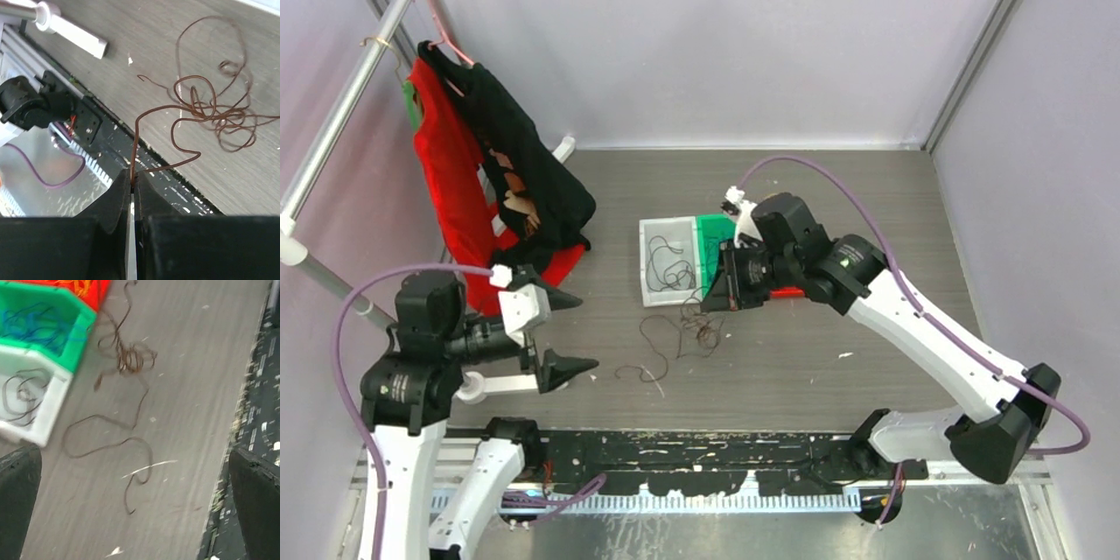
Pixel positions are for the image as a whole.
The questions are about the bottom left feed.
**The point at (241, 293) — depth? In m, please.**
I'd say 0.560 m.

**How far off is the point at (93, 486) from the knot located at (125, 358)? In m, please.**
Somewhere around 0.216 m.

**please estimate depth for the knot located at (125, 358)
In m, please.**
About 0.522 m from the camera.

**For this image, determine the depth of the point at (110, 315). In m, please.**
I'd estimate 0.563 m.

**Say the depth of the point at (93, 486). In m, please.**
It's about 0.443 m away.

